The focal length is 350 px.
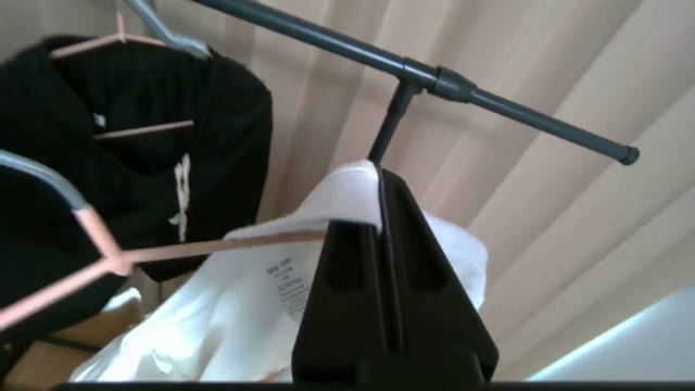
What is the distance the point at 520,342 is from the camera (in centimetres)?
112.0

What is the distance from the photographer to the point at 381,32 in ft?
1.88

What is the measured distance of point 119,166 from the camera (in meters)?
0.43

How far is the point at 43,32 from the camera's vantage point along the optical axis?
0.58 meters

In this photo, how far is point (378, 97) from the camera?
64.1cm

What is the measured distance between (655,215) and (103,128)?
104.4cm

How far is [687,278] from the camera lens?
0.87 metres

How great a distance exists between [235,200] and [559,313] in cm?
96.5

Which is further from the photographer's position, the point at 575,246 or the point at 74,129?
the point at 575,246

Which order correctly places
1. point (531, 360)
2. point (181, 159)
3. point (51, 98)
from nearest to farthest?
point (51, 98) → point (181, 159) → point (531, 360)

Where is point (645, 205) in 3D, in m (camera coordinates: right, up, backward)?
(0.651, -0.019, -0.751)

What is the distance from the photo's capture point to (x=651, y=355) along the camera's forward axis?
91.8cm

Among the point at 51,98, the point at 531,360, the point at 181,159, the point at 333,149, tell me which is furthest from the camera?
the point at 531,360

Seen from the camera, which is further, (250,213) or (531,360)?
(531,360)

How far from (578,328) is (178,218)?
114.3cm

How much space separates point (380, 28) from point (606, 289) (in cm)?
89.9

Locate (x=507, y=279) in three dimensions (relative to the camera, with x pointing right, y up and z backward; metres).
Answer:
(0.438, -0.224, -0.942)

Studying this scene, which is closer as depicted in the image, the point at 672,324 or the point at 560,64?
the point at 560,64

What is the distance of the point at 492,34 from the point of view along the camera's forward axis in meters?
0.56

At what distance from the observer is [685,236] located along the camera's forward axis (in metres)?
0.79

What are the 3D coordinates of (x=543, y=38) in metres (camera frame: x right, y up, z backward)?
(0.319, 0.255, -0.558)

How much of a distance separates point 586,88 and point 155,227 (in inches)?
29.38

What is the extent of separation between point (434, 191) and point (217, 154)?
0.47 metres
